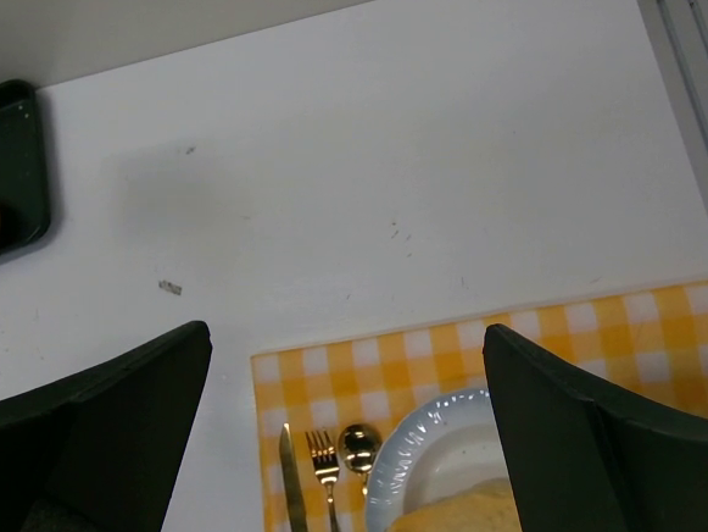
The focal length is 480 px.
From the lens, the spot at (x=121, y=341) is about 0.533 metres away.
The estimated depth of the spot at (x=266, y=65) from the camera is 0.580 metres.
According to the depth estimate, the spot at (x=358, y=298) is 0.488 metres from the camera.
